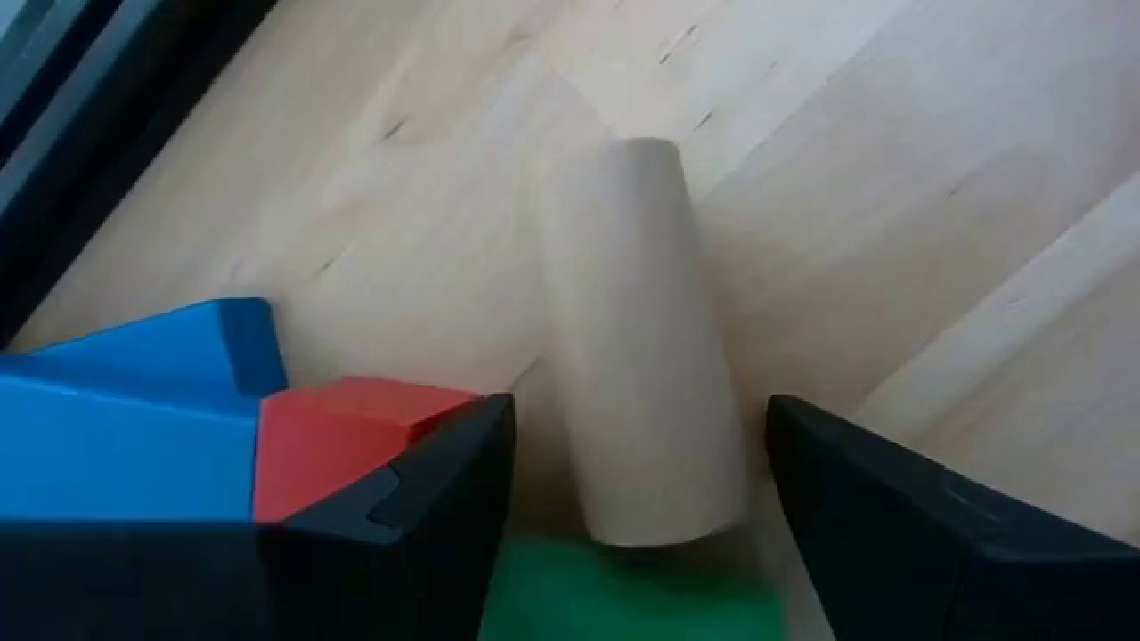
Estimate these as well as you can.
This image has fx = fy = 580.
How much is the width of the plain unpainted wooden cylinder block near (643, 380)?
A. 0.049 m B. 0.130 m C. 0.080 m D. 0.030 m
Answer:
D. 0.030 m
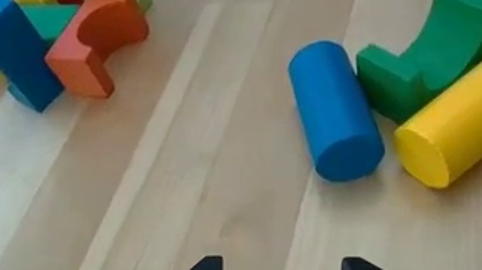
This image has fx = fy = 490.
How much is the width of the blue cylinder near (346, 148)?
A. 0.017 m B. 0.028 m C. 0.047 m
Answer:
B. 0.028 m
